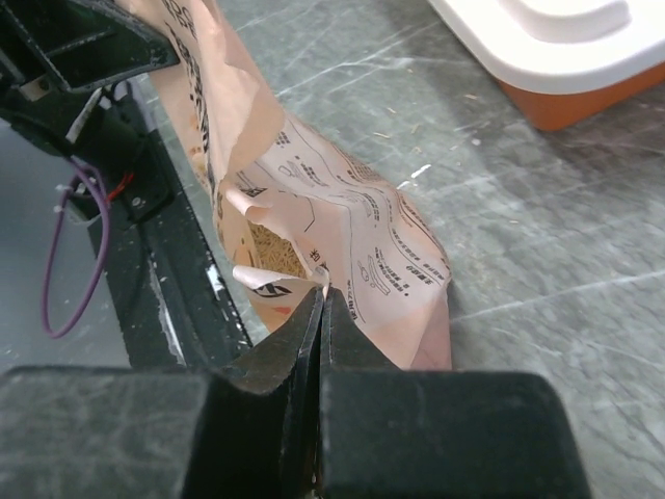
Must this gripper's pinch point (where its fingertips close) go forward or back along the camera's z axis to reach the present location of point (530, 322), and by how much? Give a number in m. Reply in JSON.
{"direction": "forward", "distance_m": 0.132}

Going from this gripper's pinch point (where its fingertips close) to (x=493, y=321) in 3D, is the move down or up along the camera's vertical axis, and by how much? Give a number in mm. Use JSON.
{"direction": "down", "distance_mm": 34}

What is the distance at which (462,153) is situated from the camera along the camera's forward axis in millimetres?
343

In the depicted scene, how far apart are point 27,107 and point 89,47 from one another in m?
0.184

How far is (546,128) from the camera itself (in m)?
0.312

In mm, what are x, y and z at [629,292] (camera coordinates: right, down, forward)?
(190, 30, 266)

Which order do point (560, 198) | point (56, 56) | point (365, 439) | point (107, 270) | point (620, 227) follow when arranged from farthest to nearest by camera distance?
point (107, 270)
point (560, 198)
point (620, 227)
point (56, 56)
point (365, 439)

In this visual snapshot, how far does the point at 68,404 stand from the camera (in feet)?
0.106

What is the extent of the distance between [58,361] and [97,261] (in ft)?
0.359

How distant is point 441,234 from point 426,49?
0.639ft

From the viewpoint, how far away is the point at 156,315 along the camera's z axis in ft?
1.295

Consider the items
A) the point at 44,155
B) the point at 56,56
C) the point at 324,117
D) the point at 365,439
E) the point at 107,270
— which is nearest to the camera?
the point at 365,439

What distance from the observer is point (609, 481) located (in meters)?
0.237

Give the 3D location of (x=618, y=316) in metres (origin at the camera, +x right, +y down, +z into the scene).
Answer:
(0.182, 0.045, 0.264)

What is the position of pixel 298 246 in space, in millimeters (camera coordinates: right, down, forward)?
(-16, 0, 159)

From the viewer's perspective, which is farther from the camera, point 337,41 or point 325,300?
point 337,41

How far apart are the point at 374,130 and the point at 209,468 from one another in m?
0.377

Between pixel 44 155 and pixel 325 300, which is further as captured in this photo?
pixel 44 155

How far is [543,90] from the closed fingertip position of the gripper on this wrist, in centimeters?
17.8

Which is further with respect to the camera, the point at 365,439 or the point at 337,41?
the point at 337,41

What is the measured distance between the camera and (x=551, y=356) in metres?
0.269

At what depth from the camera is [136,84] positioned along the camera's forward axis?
21.45 inches

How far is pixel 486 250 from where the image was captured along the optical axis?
12.15 inches

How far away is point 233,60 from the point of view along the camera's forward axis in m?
0.141

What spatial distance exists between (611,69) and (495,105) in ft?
0.463

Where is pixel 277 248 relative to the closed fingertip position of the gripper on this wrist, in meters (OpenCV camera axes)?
(-0.019, -0.018, 0.012)

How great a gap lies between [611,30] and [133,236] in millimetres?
446
